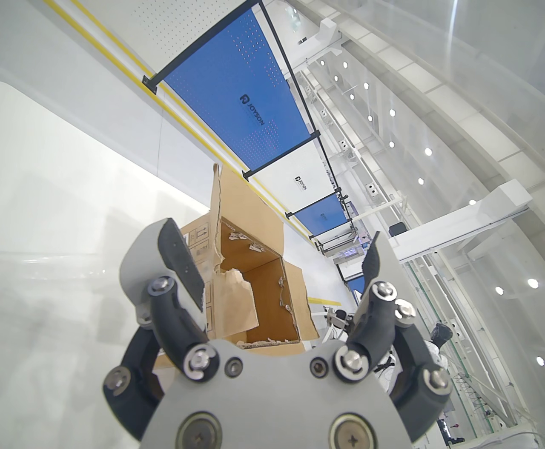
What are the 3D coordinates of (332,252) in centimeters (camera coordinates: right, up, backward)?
(172.3, -86.5, -639.9)

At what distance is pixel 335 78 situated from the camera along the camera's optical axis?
342.43 inches

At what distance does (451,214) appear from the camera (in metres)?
6.00

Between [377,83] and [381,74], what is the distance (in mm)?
596

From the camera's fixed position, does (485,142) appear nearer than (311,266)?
No

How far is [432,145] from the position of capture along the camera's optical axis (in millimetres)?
7299

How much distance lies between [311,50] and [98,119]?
9.84 metres

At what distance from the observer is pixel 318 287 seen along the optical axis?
4.04m

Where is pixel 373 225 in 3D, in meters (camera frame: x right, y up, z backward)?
(3.590, -0.011, -7.586)

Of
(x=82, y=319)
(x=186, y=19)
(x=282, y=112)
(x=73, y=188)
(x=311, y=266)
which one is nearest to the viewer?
(x=82, y=319)

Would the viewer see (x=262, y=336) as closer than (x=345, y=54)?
Yes

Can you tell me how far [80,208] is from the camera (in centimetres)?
32.8

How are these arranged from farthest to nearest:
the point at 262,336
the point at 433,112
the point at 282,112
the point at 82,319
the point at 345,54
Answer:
the point at 345,54, the point at 433,112, the point at 282,112, the point at 262,336, the point at 82,319

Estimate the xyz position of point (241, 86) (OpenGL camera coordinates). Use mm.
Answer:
(-351, 1341, -1932)

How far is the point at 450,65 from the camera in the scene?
6.07 metres

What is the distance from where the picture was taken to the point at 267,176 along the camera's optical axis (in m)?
3.06

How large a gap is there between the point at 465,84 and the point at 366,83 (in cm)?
353.7

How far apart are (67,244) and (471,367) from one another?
10.51m

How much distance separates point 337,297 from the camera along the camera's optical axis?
16.870 feet

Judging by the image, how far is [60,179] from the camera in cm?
31.5

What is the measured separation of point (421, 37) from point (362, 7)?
2975 mm

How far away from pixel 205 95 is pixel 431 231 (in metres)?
7.01

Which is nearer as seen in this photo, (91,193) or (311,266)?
(91,193)
